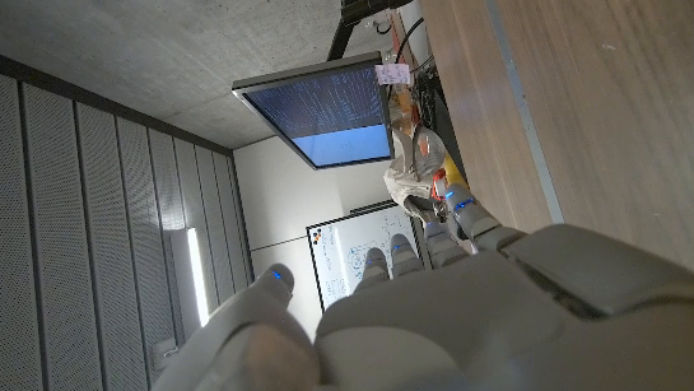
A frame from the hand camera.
* **lens-to-monitor @ (327, 111) distance:** 0.83 meters
* **point (670, 212) distance to camera:** 0.14 meters
* **Euclidean the monitor @ (327, 111)–point (670, 212):** 0.77 meters
* **est. distance point (117, 91) to point (101, 13):** 0.54 meters
* **point (285, 237) distance from viewpoint:** 2.47 meters
* **point (101, 13) vs point (117, 91) closest:** Point (101, 13)
* **point (403, 119) or point (326, 273) farther away:** Point (326, 273)
* **measured distance point (326, 273) to point (285, 237):** 0.56 meters
